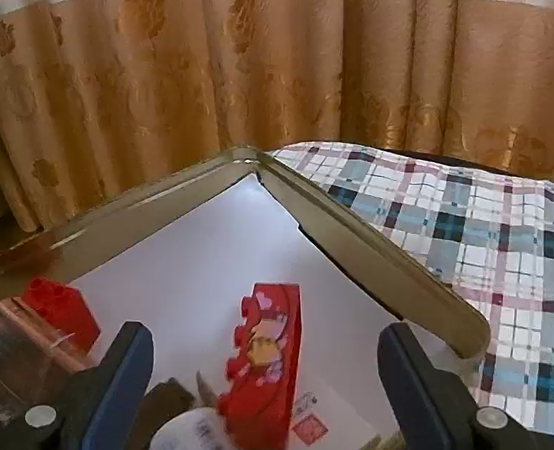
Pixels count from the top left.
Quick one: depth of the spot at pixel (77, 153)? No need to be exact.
91 centimeters
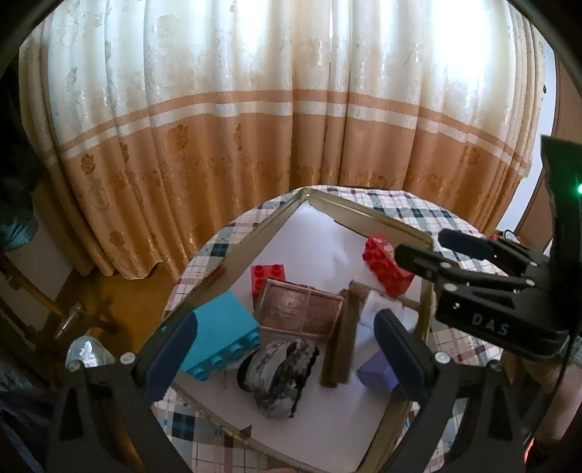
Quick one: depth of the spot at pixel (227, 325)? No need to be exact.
14 centimeters
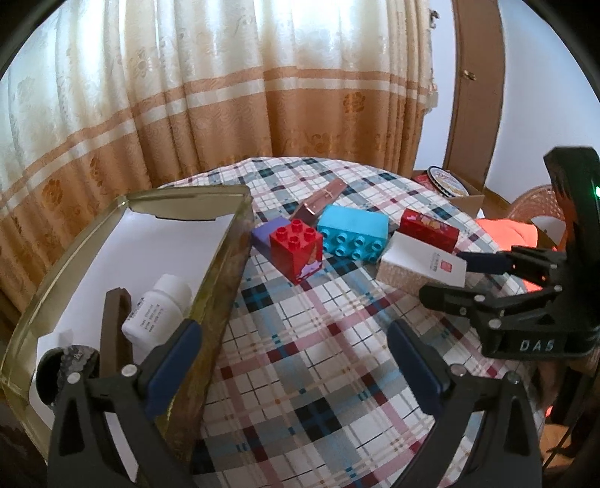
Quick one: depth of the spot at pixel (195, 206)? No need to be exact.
24 centimeters
